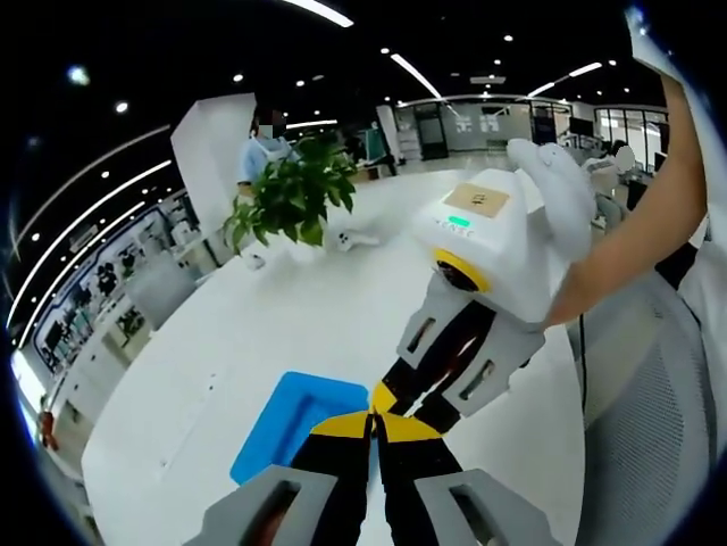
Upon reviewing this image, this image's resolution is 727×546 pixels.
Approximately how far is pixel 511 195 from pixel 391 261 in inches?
19.35

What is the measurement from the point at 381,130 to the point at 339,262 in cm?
138.6

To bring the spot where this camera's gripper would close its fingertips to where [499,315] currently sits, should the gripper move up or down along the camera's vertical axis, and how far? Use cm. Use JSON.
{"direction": "up", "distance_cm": 4.7}

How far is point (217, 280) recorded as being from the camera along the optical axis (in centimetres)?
80.6

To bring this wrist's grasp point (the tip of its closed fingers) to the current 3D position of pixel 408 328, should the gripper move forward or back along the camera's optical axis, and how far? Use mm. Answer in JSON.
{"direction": "forward", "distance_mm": 46}

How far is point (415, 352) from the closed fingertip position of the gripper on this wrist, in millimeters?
47

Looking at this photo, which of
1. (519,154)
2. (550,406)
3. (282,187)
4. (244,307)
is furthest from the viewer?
(244,307)

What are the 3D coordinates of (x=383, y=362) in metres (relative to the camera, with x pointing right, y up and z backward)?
(0.009, -0.098, -0.338)

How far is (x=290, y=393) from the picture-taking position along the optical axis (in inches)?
11.37

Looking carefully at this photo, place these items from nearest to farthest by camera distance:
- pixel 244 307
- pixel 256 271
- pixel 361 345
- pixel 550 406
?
pixel 550 406
pixel 361 345
pixel 244 307
pixel 256 271

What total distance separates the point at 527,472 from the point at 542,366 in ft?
0.474

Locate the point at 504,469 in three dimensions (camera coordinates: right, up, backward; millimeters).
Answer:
(133, -182, -175)

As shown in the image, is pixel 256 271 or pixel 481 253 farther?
pixel 256 271

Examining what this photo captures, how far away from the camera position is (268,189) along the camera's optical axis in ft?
1.730

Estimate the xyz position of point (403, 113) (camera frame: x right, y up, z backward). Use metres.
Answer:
(0.585, 3.954, -4.158)

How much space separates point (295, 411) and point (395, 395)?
0.209 m

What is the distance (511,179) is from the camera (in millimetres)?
81

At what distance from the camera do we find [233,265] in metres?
0.890

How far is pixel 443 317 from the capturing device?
0.475 ft

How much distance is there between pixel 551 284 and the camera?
8.1 cm

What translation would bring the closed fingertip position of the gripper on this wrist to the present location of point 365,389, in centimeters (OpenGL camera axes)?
(-1.7, -4.7, -13.6)

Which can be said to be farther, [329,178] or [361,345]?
[329,178]

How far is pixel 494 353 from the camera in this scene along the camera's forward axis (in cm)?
11.8

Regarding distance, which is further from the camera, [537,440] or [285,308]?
[285,308]

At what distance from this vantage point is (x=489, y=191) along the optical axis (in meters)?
0.083

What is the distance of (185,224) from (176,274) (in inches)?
79.03

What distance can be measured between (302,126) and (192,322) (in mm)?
5206
